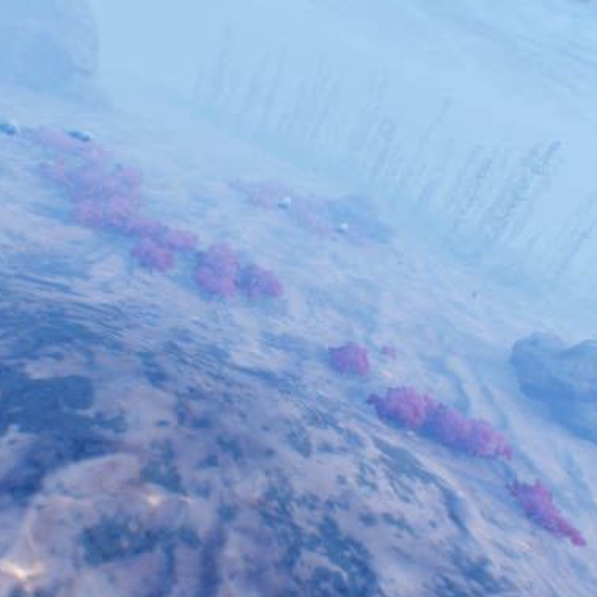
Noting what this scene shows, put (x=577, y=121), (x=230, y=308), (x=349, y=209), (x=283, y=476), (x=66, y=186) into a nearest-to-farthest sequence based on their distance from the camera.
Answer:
(x=283, y=476)
(x=230, y=308)
(x=66, y=186)
(x=349, y=209)
(x=577, y=121)

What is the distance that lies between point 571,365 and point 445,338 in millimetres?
4077

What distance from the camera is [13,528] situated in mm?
3859

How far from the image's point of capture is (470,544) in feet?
20.2

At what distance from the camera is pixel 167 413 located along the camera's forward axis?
571 centimetres

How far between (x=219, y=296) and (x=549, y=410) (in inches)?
414

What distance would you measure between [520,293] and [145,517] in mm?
28883

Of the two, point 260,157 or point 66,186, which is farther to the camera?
point 260,157

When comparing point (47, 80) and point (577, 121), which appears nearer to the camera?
point (47, 80)

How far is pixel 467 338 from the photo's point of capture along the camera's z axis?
18.3m

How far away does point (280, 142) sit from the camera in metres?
45.0

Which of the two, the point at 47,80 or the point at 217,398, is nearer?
the point at 217,398

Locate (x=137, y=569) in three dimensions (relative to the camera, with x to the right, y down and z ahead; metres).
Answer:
(-1.30, 2.21, 4.00)

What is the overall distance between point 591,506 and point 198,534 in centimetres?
971

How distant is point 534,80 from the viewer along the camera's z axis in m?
41.3

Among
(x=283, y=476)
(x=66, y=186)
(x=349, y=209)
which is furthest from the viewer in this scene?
(x=349, y=209)

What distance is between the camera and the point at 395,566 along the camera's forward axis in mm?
5111

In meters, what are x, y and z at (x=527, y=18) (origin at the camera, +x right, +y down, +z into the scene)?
(11.85, -14.36, 26.43)

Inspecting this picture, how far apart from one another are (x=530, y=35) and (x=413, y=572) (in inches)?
1274

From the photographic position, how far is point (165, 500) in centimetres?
466

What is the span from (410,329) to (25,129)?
15740 millimetres

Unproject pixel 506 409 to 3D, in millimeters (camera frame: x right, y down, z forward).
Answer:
(5954, 3195, 13956)

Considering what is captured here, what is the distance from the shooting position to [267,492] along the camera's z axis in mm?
5455
